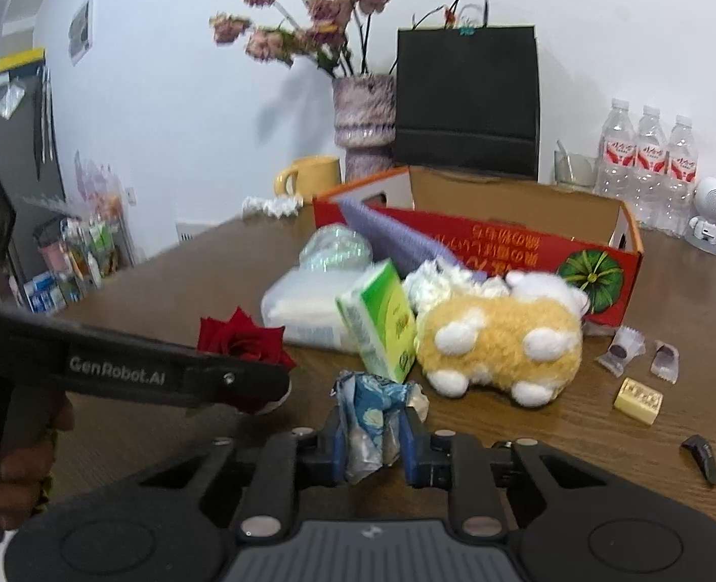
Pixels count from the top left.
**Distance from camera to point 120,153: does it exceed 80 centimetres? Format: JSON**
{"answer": true}

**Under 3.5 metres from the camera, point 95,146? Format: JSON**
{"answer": true}

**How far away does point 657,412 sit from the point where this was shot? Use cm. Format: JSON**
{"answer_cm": 17.0}

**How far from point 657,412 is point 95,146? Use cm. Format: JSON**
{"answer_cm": 218.7}

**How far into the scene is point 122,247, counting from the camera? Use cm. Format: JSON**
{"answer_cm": 163.5}

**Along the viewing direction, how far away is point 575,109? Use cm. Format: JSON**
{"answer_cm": 55.8}

